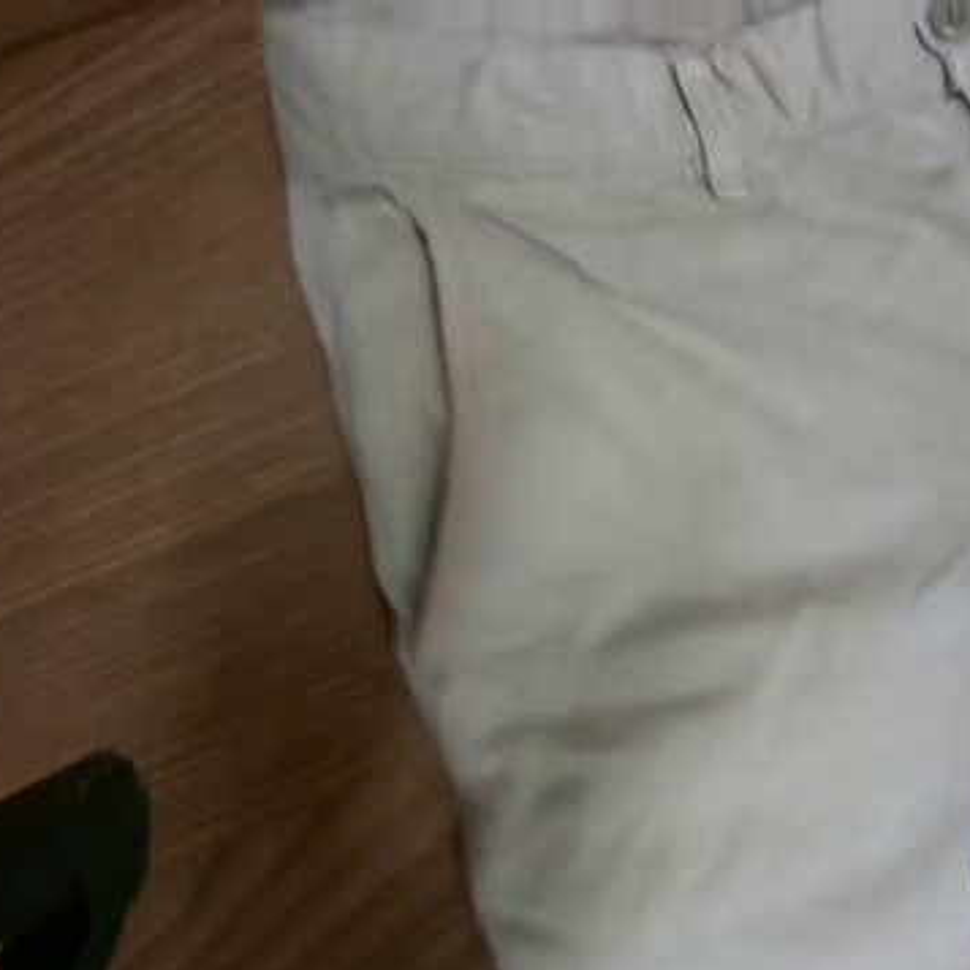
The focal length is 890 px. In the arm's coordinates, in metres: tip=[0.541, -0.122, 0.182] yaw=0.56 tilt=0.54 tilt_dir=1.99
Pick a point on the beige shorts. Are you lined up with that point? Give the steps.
Beige shorts: at (878, 316)
Spot straight below the gripper: (519, 643)
Error right in the picture ≈ 0.118 m
Error up in the picture ≈ 0.109 m
Picture right, in the arm's axes = (cos(yaw), sin(yaw)) = (cos(0.56), sin(0.56)) = (0.847, 0.531)
Picture up, in the arm's axes = (-sin(yaw), cos(yaw)) = (-0.531, 0.847)
Move = error right × picture right + error up × picture up = 0.118 × (0.847, 0.531) + 0.109 × (-0.531, 0.847) = (0.042, 0.155) m
Goal = tip + move = (0.541, -0.122) + (0.042, 0.155) = (0.583, 0.033) m
Length of the move = √(0.042² + 0.155²) = 0.161 m
Lined up (within 0.02 m)? 0.161 ≥ 0.02, so no
